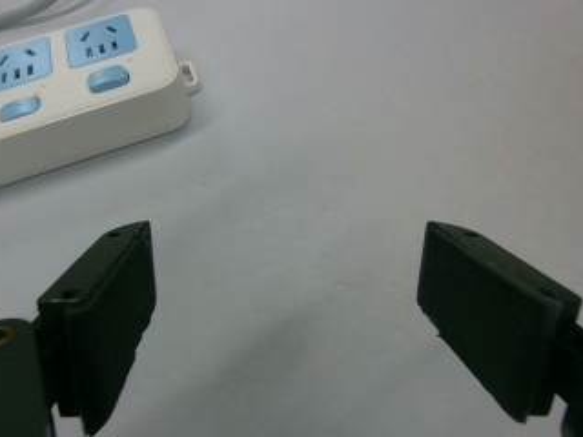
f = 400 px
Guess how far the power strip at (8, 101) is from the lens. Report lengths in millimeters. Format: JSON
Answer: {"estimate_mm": 170}
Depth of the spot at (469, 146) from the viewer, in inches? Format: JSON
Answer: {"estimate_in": 7.5}
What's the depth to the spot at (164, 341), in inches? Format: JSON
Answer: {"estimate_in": 5.6}
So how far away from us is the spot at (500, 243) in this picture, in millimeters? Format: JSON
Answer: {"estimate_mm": 165}
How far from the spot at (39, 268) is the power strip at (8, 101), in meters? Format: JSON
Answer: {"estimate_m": 0.080}
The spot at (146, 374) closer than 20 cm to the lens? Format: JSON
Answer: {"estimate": true}
